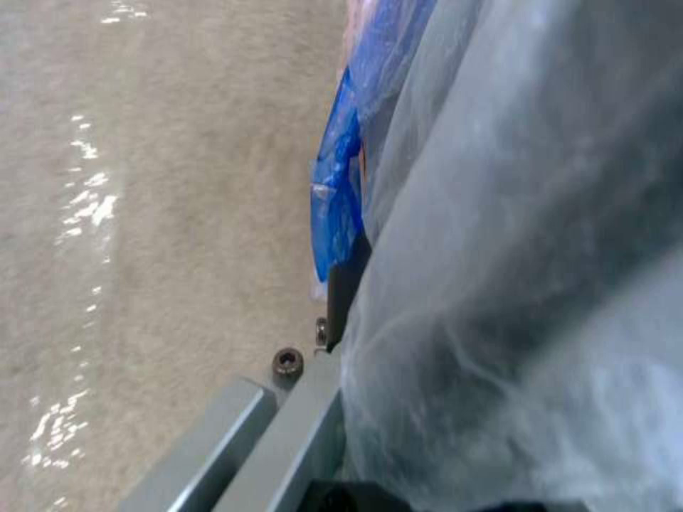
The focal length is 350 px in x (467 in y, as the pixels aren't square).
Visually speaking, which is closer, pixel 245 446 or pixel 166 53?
pixel 245 446

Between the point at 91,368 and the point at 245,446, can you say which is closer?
the point at 245,446

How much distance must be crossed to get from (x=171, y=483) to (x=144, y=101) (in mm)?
296

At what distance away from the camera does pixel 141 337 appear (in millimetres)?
287

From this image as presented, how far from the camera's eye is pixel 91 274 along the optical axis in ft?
0.923

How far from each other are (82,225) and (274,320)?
167mm

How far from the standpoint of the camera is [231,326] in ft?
0.991

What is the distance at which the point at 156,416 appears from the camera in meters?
0.287

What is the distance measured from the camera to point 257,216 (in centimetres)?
31.0

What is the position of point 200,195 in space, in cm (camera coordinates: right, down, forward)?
(-12.2, -3.9, 30.1)

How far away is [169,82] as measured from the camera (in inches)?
11.77

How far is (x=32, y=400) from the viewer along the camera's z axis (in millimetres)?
269

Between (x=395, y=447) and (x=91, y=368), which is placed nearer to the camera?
(x=395, y=447)

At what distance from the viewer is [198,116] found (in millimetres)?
303

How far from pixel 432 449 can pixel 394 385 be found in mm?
12

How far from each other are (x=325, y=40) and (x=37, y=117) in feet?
0.809

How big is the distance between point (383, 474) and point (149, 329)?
0.269 metres

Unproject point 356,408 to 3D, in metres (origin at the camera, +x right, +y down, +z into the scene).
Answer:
(0.004, 0.027, 0.083)

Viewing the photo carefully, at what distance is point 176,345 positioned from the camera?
0.292 m

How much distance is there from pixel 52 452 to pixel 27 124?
0.197 metres

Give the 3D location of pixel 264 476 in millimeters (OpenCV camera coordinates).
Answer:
(-15, 32, 67)
